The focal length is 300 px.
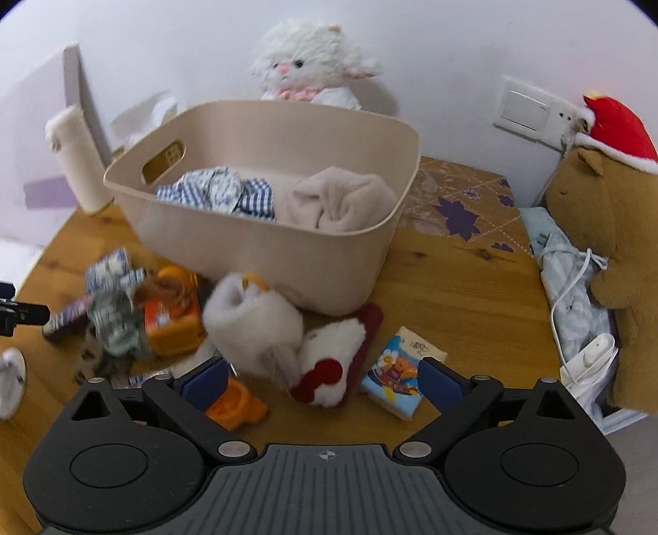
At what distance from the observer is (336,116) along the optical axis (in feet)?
1.039

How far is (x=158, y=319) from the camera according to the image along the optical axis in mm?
233

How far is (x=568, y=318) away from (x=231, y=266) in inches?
14.86

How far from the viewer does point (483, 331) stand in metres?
0.277

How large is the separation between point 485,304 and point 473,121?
0.308m

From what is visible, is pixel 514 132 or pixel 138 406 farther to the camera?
pixel 514 132

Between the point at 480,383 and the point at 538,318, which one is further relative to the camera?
the point at 538,318

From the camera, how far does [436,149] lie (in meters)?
0.458

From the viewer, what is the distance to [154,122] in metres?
0.396

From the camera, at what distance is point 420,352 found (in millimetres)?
242

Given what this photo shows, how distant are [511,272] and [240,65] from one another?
0.501 metres

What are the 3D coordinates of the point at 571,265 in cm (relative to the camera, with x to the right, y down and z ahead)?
(30.9, -2.6, 29.4)

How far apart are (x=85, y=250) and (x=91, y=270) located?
85mm

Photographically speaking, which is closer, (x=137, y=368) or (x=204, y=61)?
(x=137, y=368)

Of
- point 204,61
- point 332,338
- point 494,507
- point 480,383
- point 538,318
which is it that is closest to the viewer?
point 494,507

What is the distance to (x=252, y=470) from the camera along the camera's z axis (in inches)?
1.96

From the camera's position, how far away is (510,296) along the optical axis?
30.1cm

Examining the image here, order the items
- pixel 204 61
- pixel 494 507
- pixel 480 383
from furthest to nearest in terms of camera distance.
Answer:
pixel 204 61, pixel 480 383, pixel 494 507

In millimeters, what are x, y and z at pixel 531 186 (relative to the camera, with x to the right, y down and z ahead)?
(379, -184, 452)

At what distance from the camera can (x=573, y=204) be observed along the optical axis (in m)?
0.326

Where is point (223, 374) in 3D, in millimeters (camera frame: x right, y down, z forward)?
(-42, 36, 116)

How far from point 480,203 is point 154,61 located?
609 mm

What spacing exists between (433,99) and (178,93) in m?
0.441
